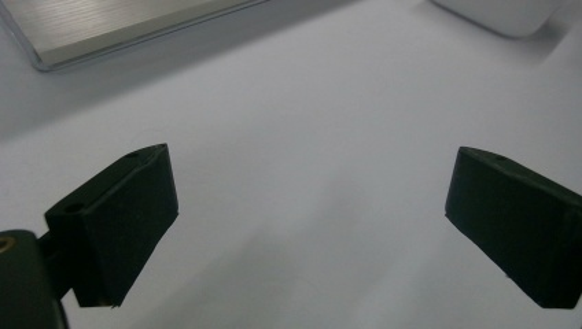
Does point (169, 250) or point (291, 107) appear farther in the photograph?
point (291, 107)

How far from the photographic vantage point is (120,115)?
176mm

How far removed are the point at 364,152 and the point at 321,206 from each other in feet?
0.160

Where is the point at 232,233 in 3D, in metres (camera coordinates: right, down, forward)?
(-0.028, 0.033, 0.142)

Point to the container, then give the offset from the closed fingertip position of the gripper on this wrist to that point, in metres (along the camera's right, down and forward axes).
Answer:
[504, 14], offset (0.198, -0.149, 0.176)

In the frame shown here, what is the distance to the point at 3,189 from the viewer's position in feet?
0.461

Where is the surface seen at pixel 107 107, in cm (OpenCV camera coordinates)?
(-11.1, -3.5, 17.9)

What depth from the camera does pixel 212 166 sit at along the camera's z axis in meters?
0.164

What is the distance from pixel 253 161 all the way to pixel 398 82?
0.137m

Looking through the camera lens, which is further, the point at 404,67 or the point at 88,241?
the point at 404,67

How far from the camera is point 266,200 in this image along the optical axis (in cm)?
15.6

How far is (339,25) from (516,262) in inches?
9.89

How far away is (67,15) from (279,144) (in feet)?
0.580

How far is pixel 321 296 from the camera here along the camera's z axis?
5.16 inches

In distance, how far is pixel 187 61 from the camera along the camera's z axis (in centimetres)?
21.4

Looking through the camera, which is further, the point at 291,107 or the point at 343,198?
the point at 291,107

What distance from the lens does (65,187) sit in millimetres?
145

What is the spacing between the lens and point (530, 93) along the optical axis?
0.810 feet
